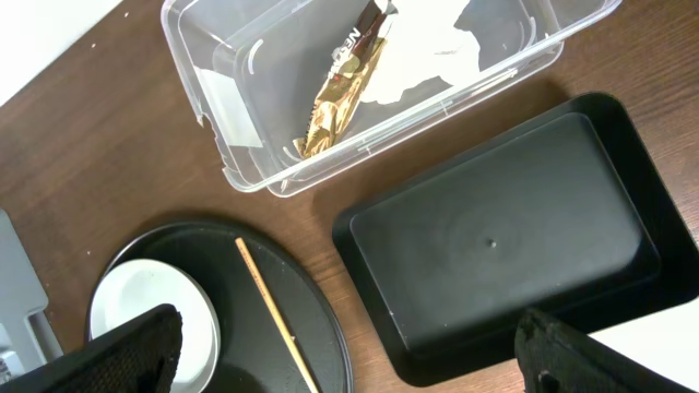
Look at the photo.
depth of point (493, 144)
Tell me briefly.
Point (493, 144) has a depth from the camera of 33.5 centimeters.

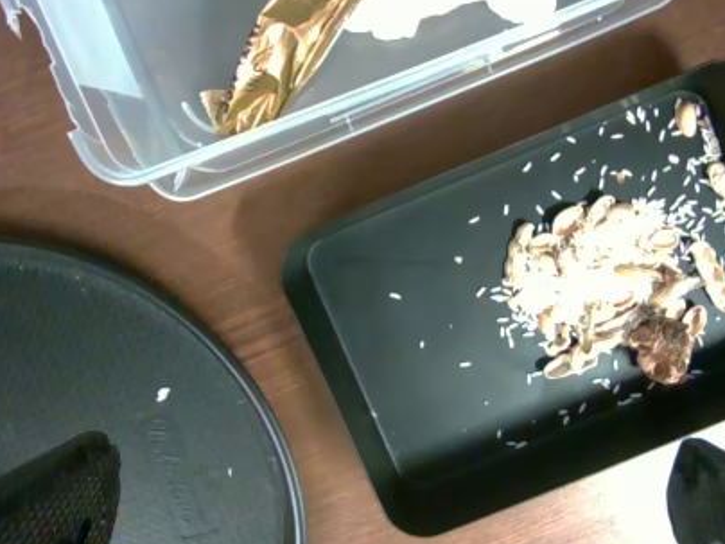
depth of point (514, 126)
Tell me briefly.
Point (514, 126) has a depth from the camera of 32.9 centimeters.

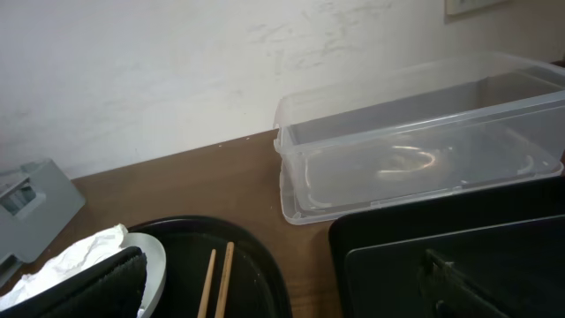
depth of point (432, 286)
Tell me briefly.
Point (432, 286) has a depth from the camera of 8.6 centimeters.

